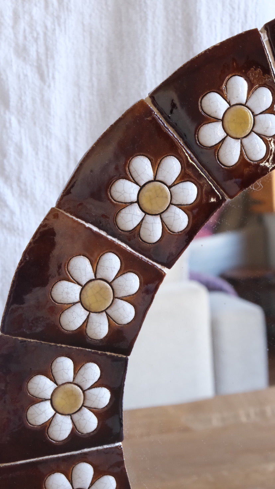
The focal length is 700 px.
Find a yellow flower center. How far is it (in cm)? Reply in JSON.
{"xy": [237, 121], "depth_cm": 50.3}
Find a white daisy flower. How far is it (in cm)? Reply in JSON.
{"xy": [95, 295], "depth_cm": 50.3}
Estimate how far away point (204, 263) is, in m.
0.53
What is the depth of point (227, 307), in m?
0.53
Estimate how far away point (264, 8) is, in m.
0.68
